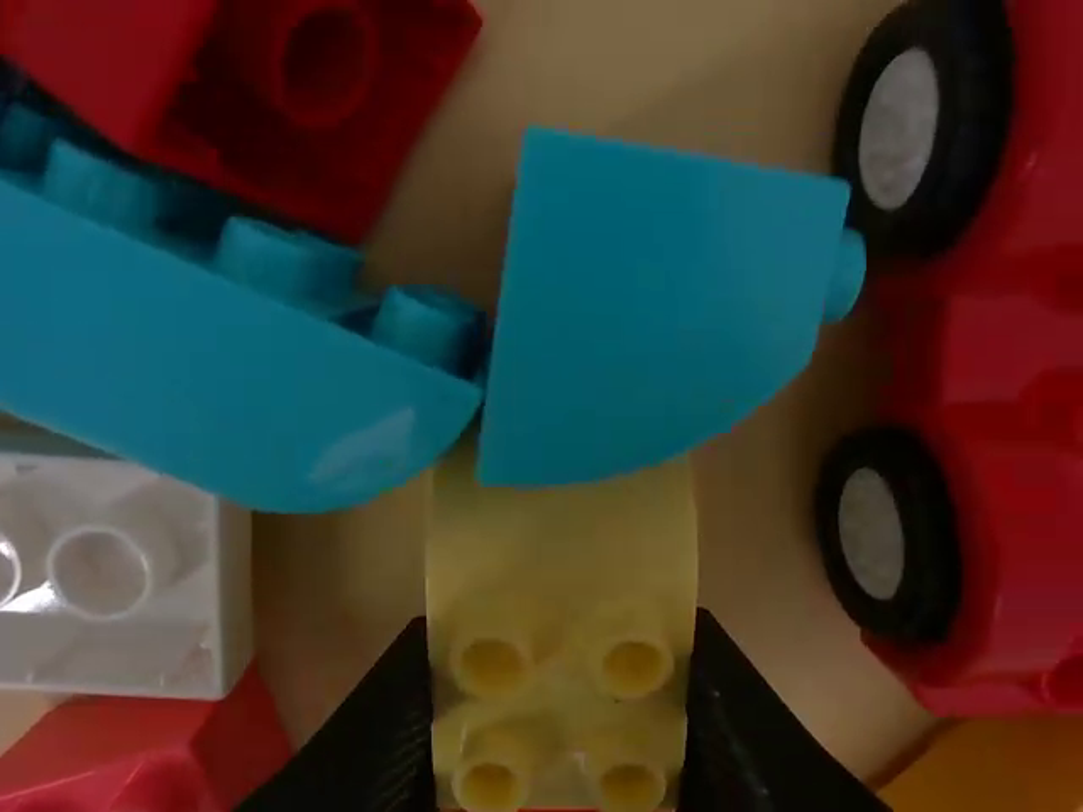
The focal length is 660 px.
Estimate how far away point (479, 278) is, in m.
0.09
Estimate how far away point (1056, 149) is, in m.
0.06
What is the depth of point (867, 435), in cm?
8.6
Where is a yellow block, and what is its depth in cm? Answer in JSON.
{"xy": [562, 587], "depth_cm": 7.6}
